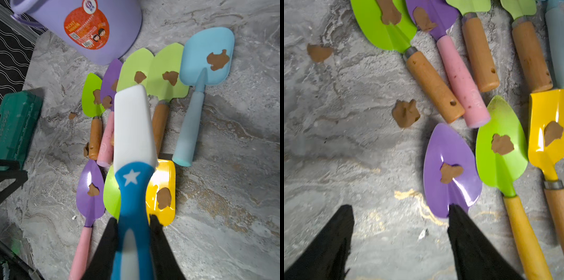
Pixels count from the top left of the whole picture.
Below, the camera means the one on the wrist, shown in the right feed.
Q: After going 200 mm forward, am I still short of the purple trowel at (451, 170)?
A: Nope
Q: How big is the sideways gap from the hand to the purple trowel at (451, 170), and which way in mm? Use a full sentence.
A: The TCP must translate sideways to align with the purple trowel at (451, 170), by 57 mm to the right.
